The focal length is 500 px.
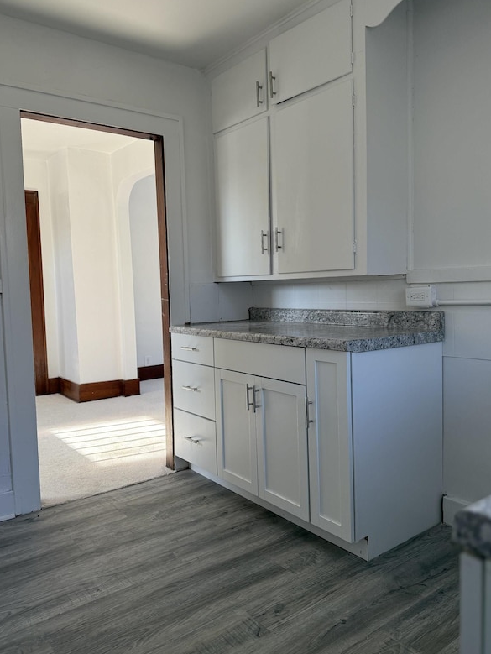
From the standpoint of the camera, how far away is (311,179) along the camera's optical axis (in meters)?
2.34

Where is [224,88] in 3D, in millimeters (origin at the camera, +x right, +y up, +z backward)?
(-122, 1386, -2872)

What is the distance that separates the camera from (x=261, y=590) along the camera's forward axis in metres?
1.79

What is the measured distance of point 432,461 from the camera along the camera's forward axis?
2167mm

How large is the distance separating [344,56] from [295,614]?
85.8 inches

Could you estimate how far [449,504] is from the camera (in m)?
2.19

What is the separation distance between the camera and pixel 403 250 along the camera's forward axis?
7.41ft

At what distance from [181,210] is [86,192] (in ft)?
7.93

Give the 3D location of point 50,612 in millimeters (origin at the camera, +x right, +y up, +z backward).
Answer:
(-667, -977, -1720)

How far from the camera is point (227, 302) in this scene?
10.5 feet

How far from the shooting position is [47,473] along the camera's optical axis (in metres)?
3.01

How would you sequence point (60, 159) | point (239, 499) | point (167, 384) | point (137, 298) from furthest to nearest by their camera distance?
point (137, 298)
point (60, 159)
point (167, 384)
point (239, 499)

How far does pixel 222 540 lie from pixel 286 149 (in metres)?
1.85

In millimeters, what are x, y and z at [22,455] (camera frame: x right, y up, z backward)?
(-1095, -629, -2452)

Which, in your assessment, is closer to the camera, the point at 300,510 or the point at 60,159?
the point at 300,510

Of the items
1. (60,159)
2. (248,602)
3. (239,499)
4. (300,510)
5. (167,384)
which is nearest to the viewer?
(248,602)

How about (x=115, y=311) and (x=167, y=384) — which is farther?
(x=115, y=311)

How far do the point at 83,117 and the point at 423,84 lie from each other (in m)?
1.69

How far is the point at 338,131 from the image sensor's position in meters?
2.19

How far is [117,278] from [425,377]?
12.5 feet

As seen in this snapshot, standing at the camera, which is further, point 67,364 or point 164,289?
point 67,364

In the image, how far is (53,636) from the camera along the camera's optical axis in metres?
1.60

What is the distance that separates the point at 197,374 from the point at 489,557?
7.57 feet
